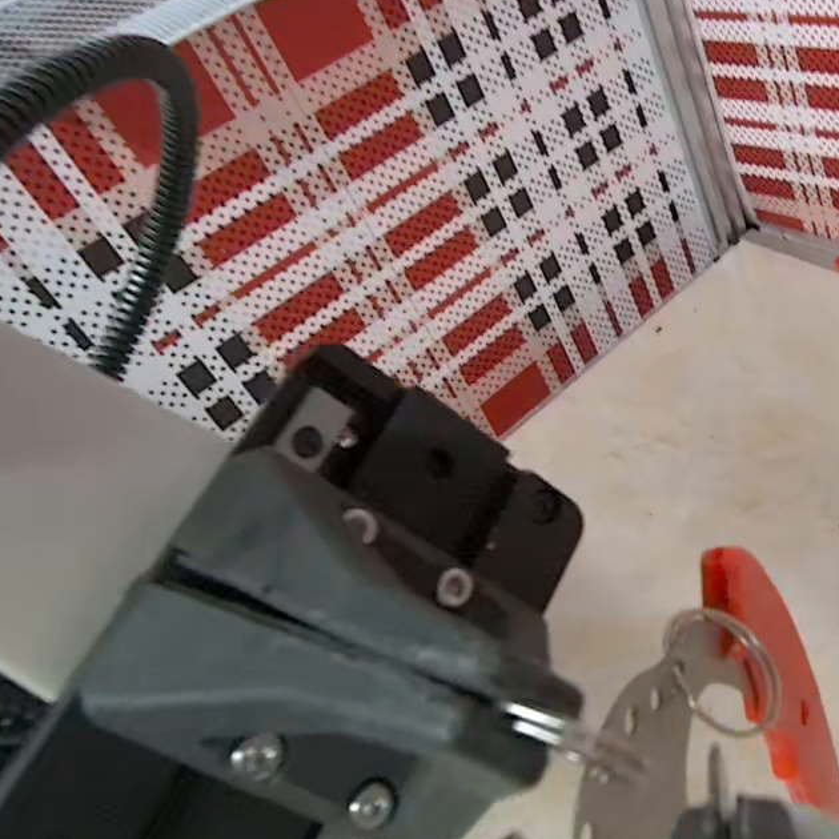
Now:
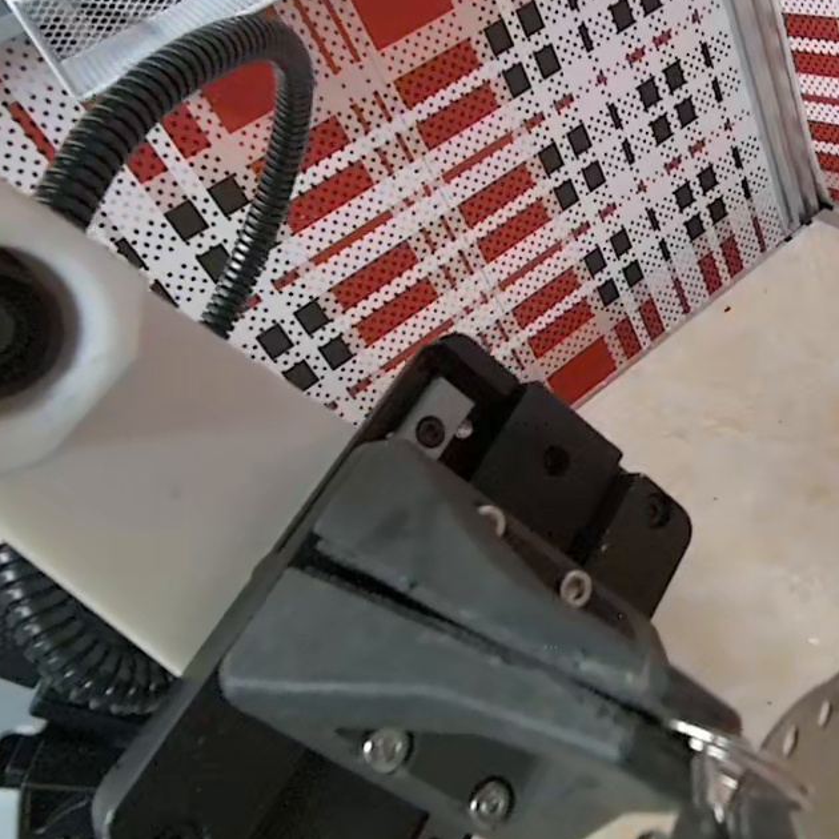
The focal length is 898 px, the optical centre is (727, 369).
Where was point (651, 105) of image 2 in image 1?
[576, 132]
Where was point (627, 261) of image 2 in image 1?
[558, 286]
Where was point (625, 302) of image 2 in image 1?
[556, 327]
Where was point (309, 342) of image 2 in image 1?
[233, 377]
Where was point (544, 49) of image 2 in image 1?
[466, 79]
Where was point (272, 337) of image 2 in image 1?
[193, 374]
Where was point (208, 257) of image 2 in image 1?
[125, 294]
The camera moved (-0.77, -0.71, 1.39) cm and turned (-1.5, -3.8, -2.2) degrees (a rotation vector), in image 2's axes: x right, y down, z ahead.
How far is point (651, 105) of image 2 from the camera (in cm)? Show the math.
In image 1: (576, 132)
Lens distortion: small, but non-square pixels can throw off triangulation
Estimated depth ≈ 81.3 cm
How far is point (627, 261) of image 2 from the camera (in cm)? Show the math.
In image 1: (558, 286)
Lens distortion: small
Corrected for the turn = (558, 286) rotated by (1.5, 3.8, 2.2) degrees = (622, 258)
Shift in x = 622 - 627 = -5 px, too small to triangulate
Estimated depth ≈ 85.0 cm
